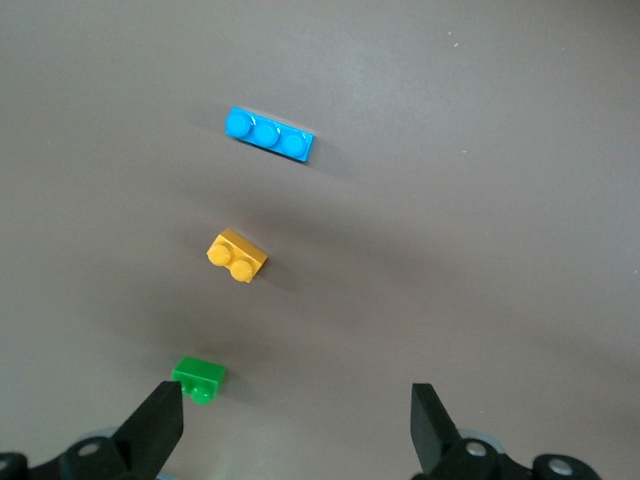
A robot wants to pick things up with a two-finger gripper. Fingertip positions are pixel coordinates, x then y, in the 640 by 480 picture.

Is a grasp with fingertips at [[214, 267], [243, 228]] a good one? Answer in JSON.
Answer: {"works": true}

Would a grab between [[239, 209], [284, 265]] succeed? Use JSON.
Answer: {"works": false, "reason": "misses"}

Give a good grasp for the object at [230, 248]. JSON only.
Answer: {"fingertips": [[228, 270], [249, 239]]}

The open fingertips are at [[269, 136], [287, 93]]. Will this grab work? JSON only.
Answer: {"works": false, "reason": "finger_hits_object"}

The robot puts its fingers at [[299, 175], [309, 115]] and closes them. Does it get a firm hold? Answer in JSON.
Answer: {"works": true}

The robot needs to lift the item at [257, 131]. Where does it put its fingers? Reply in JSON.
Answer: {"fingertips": [[265, 156], [278, 112]]}

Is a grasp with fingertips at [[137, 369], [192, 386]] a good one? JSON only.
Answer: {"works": false, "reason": "misses"}

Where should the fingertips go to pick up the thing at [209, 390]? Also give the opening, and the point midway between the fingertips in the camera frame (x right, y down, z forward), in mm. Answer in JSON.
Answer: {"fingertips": [[171, 368], [227, 383]], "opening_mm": 80, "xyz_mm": [-170, 181, 532]}

